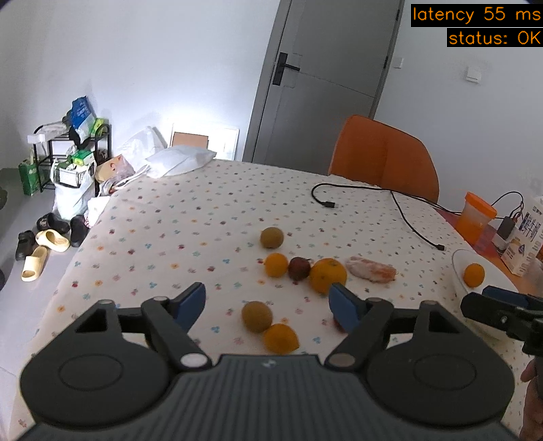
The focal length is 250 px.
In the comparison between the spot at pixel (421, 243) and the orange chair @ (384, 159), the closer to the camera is the spot at pixel (421, 243).
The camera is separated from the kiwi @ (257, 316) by 19.7 centimetres.
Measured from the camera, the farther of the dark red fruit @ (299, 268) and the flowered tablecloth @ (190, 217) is the flowered tablecloth.
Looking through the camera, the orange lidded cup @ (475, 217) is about 47.4 centimetres away.
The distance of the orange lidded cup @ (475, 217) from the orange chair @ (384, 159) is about 42.5 centimetres.
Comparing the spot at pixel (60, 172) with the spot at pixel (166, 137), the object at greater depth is the spot at pixel (166, 137).
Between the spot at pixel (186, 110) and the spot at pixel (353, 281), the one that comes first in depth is the spot at pixel (353, 281).
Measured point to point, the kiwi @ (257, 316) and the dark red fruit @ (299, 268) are 8.4 centimetres apart.
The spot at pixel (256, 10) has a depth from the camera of 117.7 centimetres.
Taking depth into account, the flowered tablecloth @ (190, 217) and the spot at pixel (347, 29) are 178.9 centimetres apart.
